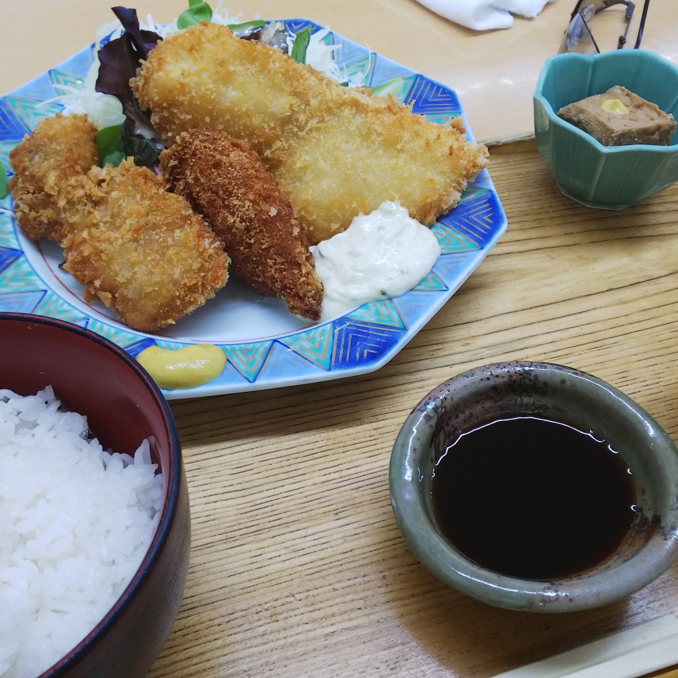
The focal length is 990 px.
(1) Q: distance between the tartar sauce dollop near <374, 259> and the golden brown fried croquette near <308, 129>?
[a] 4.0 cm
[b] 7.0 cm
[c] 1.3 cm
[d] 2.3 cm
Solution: b
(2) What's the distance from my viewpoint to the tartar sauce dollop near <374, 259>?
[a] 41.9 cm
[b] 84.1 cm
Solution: a
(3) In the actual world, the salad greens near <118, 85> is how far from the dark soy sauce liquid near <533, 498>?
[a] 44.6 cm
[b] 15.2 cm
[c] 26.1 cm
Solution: c
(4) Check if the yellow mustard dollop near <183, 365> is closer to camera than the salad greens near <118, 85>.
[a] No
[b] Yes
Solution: b
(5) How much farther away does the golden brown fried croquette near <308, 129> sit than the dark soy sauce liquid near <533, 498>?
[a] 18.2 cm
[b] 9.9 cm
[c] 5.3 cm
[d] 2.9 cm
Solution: b
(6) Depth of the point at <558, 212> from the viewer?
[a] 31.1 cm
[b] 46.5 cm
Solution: b
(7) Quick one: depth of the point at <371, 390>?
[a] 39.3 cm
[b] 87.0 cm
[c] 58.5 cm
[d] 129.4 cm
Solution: a
